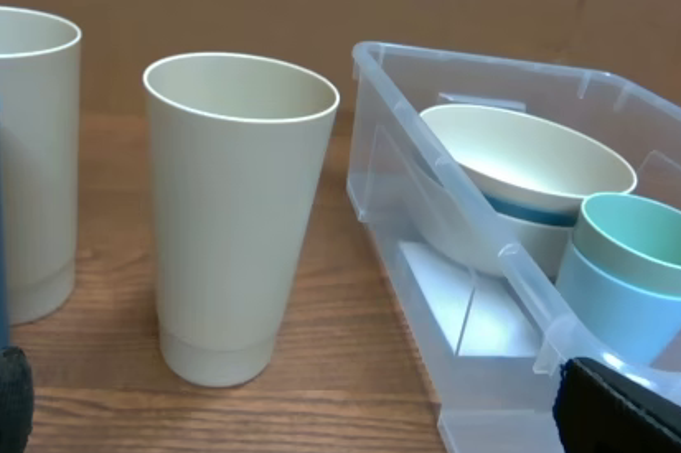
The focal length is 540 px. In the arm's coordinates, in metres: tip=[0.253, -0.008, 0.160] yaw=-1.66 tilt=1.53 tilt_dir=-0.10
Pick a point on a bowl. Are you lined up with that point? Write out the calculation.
Bowl: at (536, 167)
Spot straight below the gripper: below the image
Offset right in the image ≈ 0.236 m
Offset up in the image ≈ 0.366 m
Image right, in the arm's axes = (cos(yaw), sin(yaw)) = (cos(-1.66), sin(-1.66)) = (-0.089, -0.996)
Image up, in the arm's axes = (-sin(yaw), cos(yaw)) = (0.996, -0.089)
Move = offset right · image right + offset up · image up = 0.236 · (-0.089, -0.996) + 0.366 · (0.996, -0.089) = (0.344, -0.268) m
Target = tip + move = (0.253, -0.008) + (0.344, -0.268) = (0.597, -0.276) m
Distance to move = √(0.344² + (-0.268)²) = 0.436 m
Lined up (within 0.02 m)? 0.436 ≥ 0.02, so no
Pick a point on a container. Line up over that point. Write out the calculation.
Container: at (497, 326)
Spot straight below the gripper: below the image
Offset right in the image ≈ 0.106 m
Offset up in the image ≈ 0.116 m
Image right, in the arm's axes = (cos(yaw), sin(yaw)) = (cos(-1.66), sin(-1.66)) = (-0.089, -0.996)
Image up, in the arm's axes = (-sin(yaw), cos(yaw)) = (0.996, -0.089)
Move = offset right · image right + offset up · image up = 0.106 · (-0.089, -0.996) + 0.116 · (0.996, -0.089) = (0.106, -0.116) m
Target = tip + move = (0.253, -0.008) + (0.106, -0.116) = (0.359, -0.124) m
Distance to move = √(0.106² + (-0.116)²) = 0.157 m
Lined up before the move (within 0.02 m)? 0.157 ≥ 0.02, so no
